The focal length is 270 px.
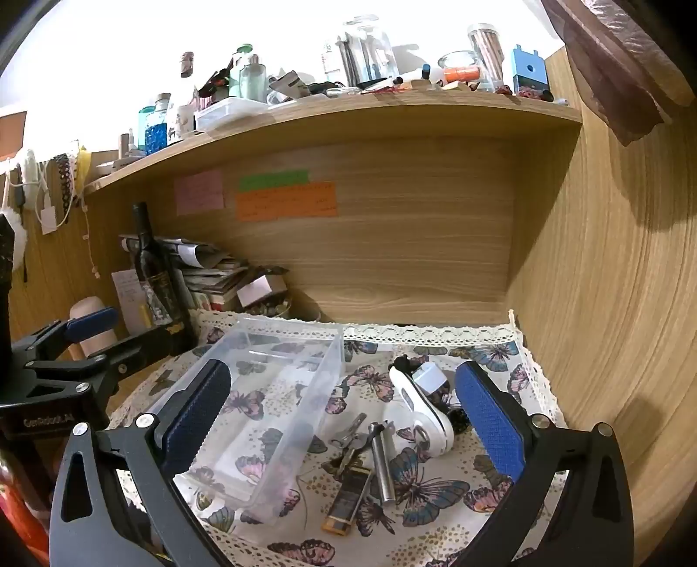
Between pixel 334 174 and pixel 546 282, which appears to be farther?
pixel 334 174

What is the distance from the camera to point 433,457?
230mm

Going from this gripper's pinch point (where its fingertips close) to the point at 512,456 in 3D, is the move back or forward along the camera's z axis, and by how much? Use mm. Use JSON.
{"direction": "back", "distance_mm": 74}

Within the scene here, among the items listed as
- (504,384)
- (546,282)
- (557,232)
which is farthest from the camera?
(504,384)

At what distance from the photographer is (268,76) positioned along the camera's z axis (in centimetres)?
30.8

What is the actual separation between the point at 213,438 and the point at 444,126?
480 mm

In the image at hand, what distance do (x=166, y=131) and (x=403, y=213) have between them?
40.3 centimetres

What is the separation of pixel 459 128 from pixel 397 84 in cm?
13.6

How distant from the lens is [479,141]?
34.6 cm

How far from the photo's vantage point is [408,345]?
416mm

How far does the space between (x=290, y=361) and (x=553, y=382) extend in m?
0.373

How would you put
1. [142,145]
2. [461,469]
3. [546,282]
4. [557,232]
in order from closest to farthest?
[461,469] → [557,232] → [546,282] → [142,145]

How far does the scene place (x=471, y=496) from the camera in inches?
6.84

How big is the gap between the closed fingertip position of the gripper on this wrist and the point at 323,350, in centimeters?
29.1

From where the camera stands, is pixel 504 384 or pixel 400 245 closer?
pixel 504 384

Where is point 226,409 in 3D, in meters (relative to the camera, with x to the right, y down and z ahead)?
(-0.153, 0.159, 0.308)

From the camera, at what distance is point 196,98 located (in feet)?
0.885

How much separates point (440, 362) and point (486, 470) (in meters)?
0.190

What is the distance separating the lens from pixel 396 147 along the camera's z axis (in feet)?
1.277

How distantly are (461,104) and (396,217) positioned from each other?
265 mm

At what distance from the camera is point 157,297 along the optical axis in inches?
15.13

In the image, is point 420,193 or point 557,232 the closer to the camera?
point 557,232

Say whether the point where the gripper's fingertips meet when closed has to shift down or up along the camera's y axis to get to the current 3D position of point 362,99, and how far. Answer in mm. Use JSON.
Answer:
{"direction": "up", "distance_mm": 204}

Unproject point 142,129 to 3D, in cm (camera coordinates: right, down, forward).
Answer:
(-38.6, -30.9, 34.2)

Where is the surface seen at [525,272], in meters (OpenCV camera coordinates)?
(0.282, -0.026, 0.344)

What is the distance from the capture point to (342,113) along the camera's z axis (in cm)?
21.0

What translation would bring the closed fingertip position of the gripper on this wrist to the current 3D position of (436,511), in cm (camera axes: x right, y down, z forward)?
(8.5, 16.4, 4.1)
